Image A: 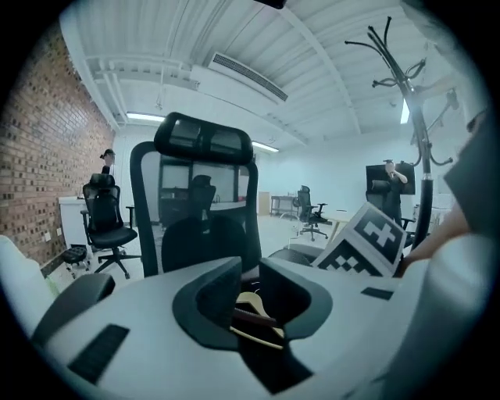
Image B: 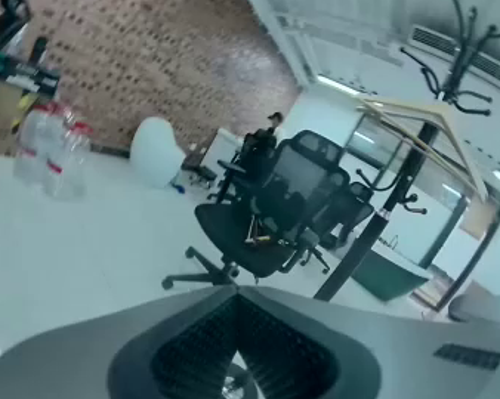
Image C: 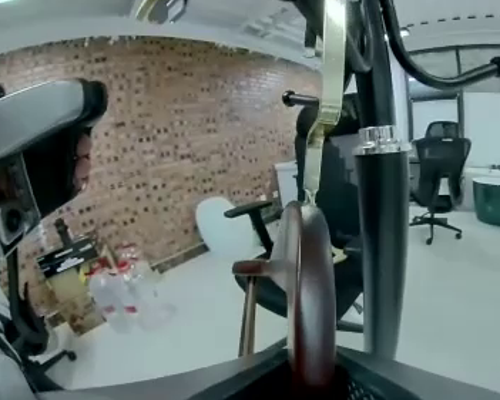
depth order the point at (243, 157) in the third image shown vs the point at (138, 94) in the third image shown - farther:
the point at (243, 157) in the third image shown
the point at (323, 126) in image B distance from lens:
20ft
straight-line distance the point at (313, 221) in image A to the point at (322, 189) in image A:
7ft
